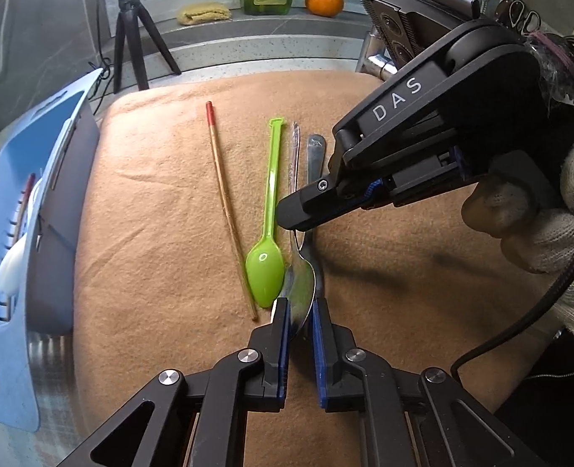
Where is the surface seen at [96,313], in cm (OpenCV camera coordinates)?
(-12.3, 5.0, 12.7)

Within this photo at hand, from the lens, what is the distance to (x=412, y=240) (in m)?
0.170

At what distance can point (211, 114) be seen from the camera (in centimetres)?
22.1

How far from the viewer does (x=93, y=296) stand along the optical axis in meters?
0.132

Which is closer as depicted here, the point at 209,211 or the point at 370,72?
the point at 209,211

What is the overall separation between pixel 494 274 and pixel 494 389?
0.093 meters

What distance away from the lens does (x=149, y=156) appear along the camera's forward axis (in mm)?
194

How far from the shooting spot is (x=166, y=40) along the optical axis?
29.8 centimetres

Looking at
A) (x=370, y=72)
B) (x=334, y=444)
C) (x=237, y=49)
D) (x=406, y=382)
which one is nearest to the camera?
(x=406, y=382)

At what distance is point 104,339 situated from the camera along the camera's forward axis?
119 mm

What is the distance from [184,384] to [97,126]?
29.4 centimetres

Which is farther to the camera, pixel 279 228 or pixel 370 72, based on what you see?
pixel 370 72

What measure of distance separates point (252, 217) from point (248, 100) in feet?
0.479

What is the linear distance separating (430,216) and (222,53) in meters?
0.405

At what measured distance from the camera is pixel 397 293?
0.151 meters

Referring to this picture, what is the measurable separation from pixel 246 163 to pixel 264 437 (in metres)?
0.186

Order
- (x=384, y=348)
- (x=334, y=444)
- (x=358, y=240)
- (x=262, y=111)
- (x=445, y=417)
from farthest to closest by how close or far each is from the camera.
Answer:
1. (x=262, y=111)
2. (x=358, y=240)
3. (x=384, y=348)
4. (x=334, y=444)
5. (x=445, y=417)

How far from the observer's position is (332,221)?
6.87 inches

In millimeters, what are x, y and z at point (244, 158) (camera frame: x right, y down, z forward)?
(-34, -60, 199)

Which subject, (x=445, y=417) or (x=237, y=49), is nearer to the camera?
(x=445, y=417)

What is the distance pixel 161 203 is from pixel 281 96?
0.552 feet

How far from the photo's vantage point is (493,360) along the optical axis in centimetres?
12.4

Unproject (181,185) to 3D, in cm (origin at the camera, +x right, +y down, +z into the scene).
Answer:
(-7.9, -3.6, 18.1)
